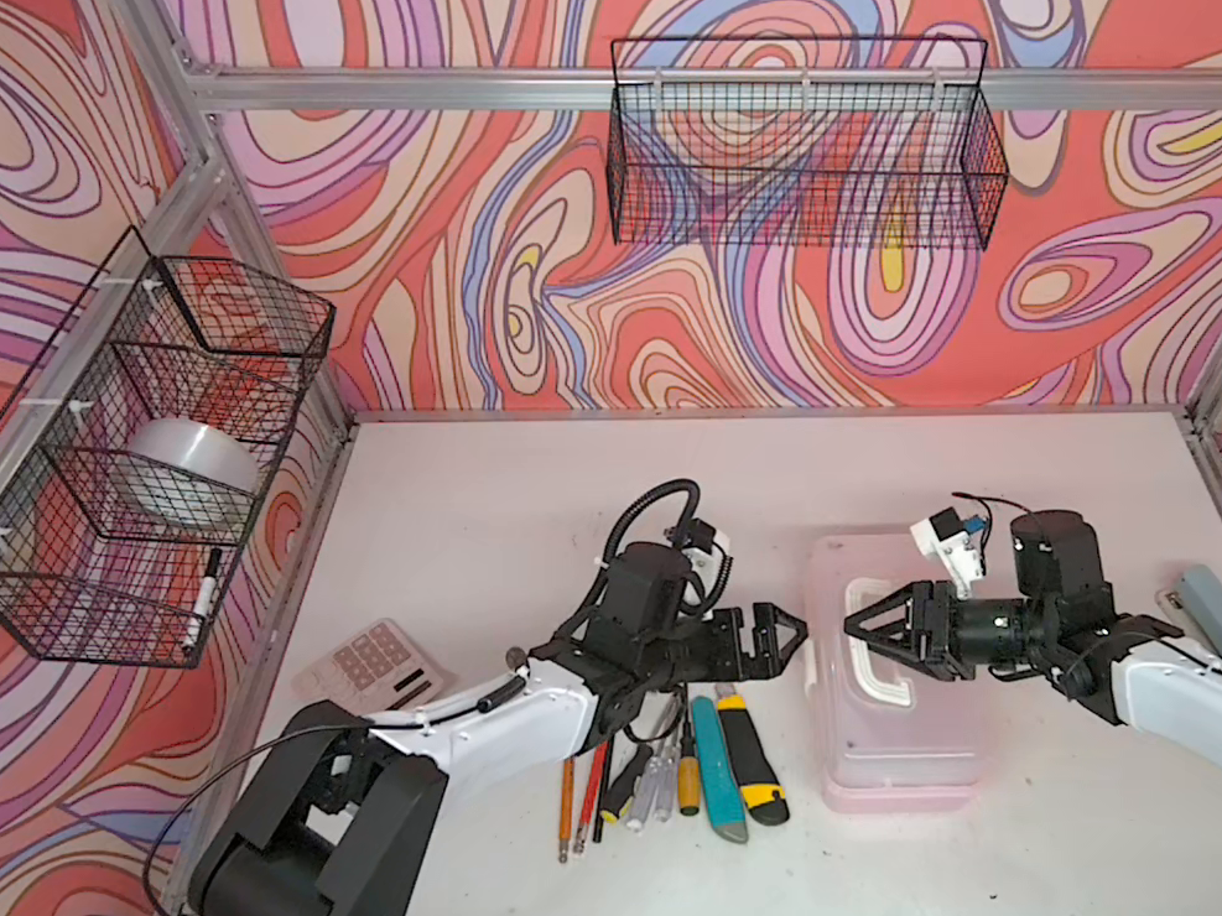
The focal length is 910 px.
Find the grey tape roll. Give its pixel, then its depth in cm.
(186, 446), 75.5 cm
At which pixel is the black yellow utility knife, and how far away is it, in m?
(759, 790), 0.889 m
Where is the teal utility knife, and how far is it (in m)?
(723, 800), 0.889 m
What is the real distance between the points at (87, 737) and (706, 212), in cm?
80.0
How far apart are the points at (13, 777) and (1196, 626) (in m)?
1.11
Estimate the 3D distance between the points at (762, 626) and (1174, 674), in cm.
33.2
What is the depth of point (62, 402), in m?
0.71
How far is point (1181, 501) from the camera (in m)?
1.17
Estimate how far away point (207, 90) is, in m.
0.90
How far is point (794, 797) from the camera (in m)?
0.90
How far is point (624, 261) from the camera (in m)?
1.11
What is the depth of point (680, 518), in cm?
78.6
